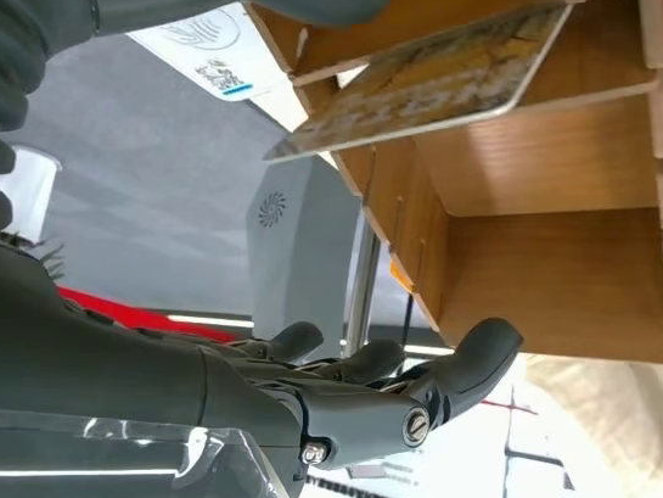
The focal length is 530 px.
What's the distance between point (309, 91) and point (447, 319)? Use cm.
Approximately 12.3cm.
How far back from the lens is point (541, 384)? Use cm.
It's about 60.2cm away.
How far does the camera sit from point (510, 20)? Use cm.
About 12.2cm from the camera.
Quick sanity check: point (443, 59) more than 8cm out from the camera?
yes
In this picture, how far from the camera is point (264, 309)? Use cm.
Its depth is about 108.8cm.
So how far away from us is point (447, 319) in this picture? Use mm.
Close to 238mm.
